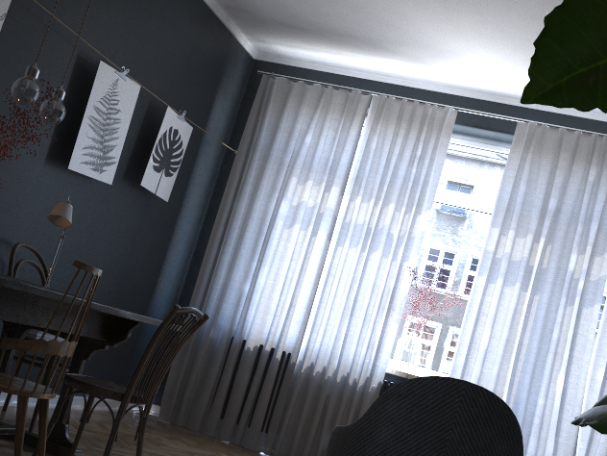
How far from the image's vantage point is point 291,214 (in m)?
6.41

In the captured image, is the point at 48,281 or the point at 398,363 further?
the point at 398,363

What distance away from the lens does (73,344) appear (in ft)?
10.2

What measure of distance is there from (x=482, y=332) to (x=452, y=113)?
1.62m

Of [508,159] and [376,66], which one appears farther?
[376,66]

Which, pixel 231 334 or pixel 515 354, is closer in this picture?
pixel 515 354

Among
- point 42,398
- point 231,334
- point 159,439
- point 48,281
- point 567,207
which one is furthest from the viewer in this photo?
point 231,334

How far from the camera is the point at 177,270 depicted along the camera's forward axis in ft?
21.7

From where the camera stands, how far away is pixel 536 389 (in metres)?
5.54

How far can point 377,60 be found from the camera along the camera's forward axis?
6.36 metres

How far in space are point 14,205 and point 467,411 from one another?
10.6 feet

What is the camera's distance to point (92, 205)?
5426 millimetres

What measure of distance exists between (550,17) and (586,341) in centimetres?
522

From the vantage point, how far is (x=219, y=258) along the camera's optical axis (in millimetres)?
6555

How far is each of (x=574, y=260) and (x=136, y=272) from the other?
3044 mm

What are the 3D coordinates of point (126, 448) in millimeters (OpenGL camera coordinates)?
(-968, -1207, -4689)

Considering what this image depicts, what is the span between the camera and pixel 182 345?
3.77 meters

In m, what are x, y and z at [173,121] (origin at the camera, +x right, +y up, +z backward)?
(-0.89, 0.72, -5.88)

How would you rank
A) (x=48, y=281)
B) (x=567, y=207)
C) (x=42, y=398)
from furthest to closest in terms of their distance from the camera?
(x=567, y=207)
(x=48, y=281)
(x=42, y=398)

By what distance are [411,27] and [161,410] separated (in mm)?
3295

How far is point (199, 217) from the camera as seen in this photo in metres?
6.77

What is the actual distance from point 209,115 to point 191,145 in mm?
314

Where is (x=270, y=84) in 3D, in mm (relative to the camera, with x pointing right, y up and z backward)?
(-259, 1130, -6753)
